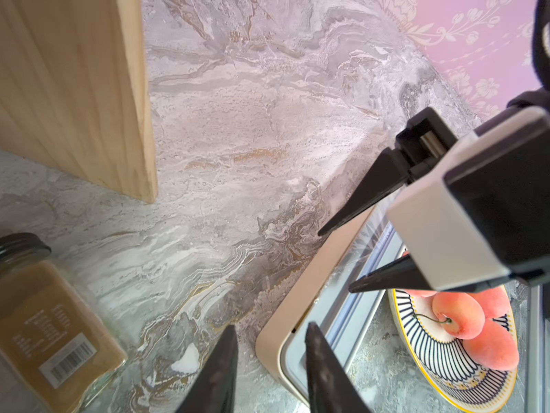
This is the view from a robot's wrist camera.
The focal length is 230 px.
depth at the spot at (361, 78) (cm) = 41.9
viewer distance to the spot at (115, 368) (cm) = 14.1
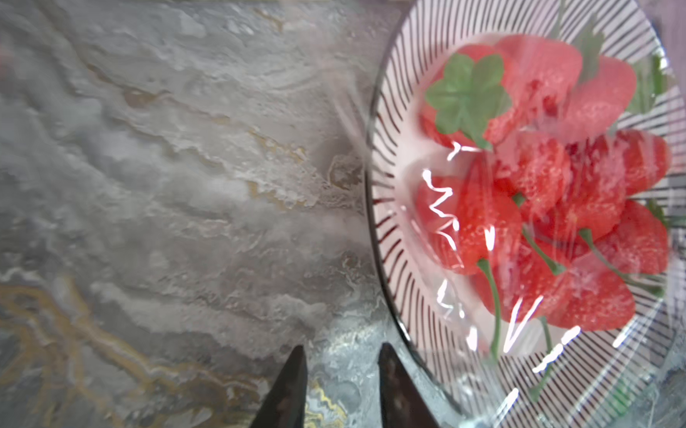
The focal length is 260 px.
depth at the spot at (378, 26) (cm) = 12.8
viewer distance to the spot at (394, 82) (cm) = 9.2
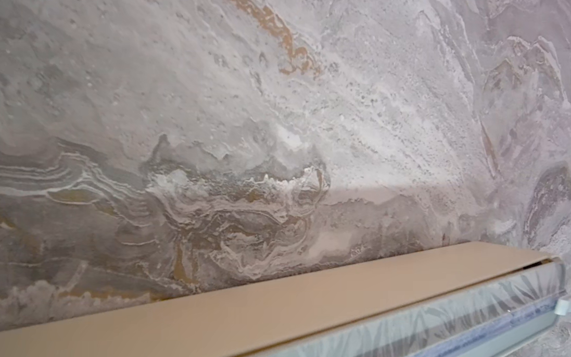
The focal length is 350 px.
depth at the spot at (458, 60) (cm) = 28.0
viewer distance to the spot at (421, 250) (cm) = 26.4
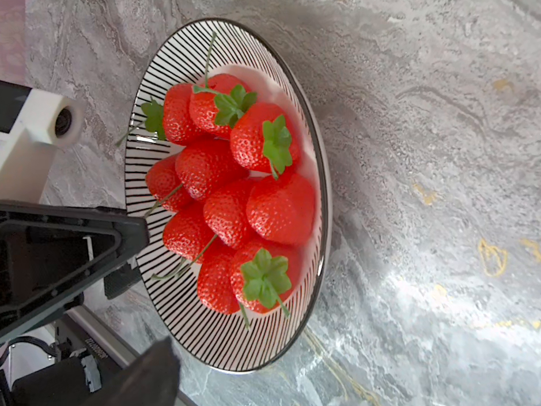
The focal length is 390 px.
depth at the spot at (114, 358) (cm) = 48.8
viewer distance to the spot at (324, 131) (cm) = 23.4
